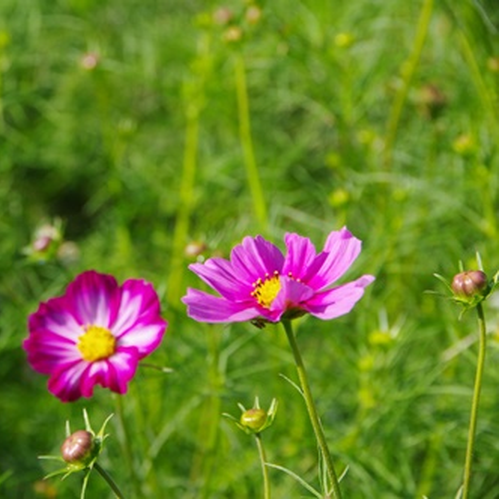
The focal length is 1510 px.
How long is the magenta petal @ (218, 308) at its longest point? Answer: It comes to about 1.2 in.
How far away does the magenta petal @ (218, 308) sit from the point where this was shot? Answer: 22.7 in.
